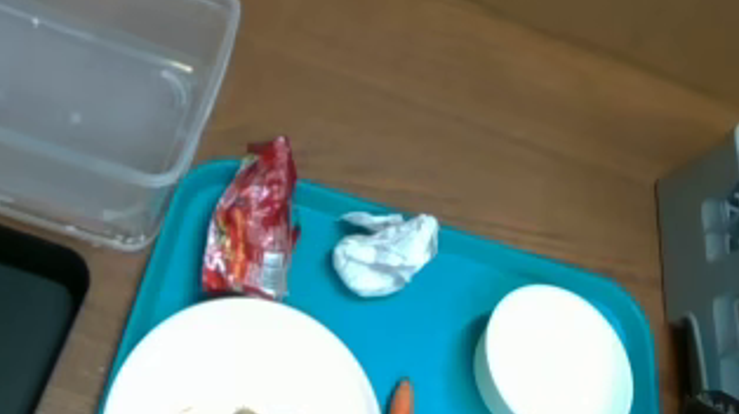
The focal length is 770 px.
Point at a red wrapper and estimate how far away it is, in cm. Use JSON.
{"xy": [250, 241], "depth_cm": 56.4}
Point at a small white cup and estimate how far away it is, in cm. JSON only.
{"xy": [549, 361], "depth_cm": 56.7}
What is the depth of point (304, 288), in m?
0.581
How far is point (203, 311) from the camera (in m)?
0.525
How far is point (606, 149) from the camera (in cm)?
76.1
